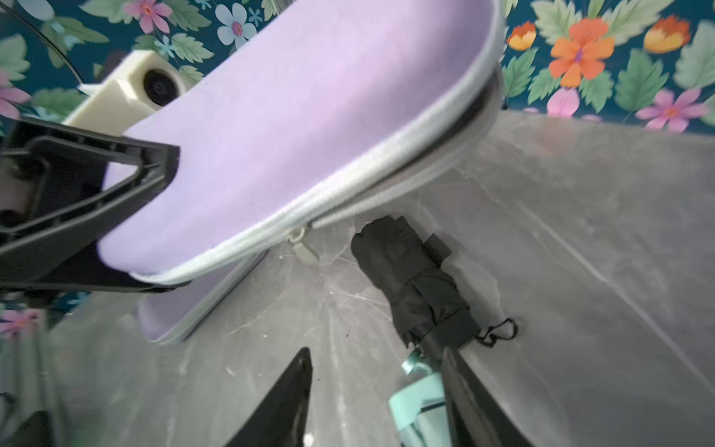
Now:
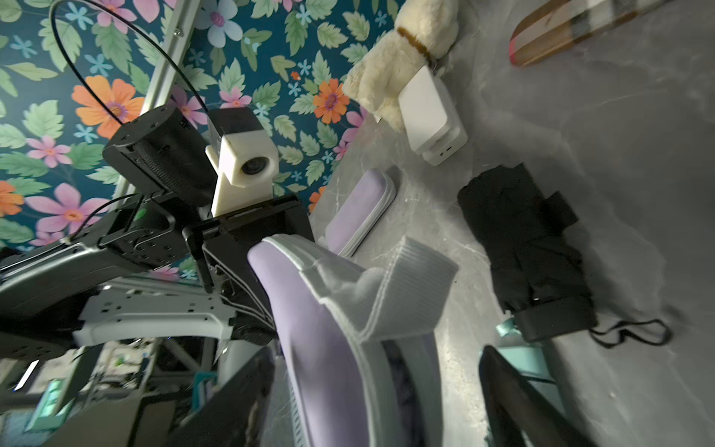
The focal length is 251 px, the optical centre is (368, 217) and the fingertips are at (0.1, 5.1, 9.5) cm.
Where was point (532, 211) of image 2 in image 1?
[418, 250]
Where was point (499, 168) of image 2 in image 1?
[387, 217]
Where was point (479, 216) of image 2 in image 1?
[377, 255]
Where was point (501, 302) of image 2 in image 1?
[404, 336]
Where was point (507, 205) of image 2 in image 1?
[398, 246]
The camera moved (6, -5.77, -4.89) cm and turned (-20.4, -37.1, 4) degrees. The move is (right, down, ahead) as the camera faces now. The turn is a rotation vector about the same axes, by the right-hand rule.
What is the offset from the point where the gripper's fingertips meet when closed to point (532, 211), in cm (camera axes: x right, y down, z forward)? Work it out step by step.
In image 1: (418, 250)
Lens distortion: small
Without the rotation = (418, 250) rotated by (20.4, 37.1, -4) degrees = (657, 136)
Shift in x = 657 − 532 = 125 px
Pixels from centre = 657 − 368 = 289 px
Depth = (focal length × move right − pixels from centre × move ahead) / shift = (251 × 6 − 289 × (-4.89)) / 125 = (1506 − (-1413.21)) / 125 = 2919.21 / 125 = 23.4 cm
Right of the camera = (x − centre x) × depth / focal length = (532 − 368) × 23.4 / 251 = 15.3 cm
Down from the camera = (y − centre y) × depth / focal length = (211 − 217) × 23.4 / 251 = -0.6 cm
From the fingertips = (right, down, depth) − fingertips = (15.3, -0.6, 23.4) − (0.1, 5.1, 9.5) = (15.2, -5.7, 13.9) cm
Between the fingers? no
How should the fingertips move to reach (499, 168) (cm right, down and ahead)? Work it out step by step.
In image 1: (387, 217)
Lens distortion: small
Without the rotation = (387, 217) rotated by (20.4, 37.1, -4) degrees = (599, 93)
Shift in x = 599 − 499 = 100 px
Pixels from centre = 599 − 368 = 231 px
Depth = (focal length × move right − pixels from centre × move ahead) / shift = (251 × 6 − 231 × (-4.89)) / 100 = (1506 − (-1129.59)) / 100 = 2635.59 / 100 = 26.4 cm
Right of the camera ≈ 13.8 cm
Down from the camera ≈ -4.9 cm
From the fingertips = (right, down, depth) − fingertips = (13.8, -4.9, 26.4) − (0.1, 5.1, 9.5) = (13.7, -10.0, 16.9) cm
Between the fingers? no
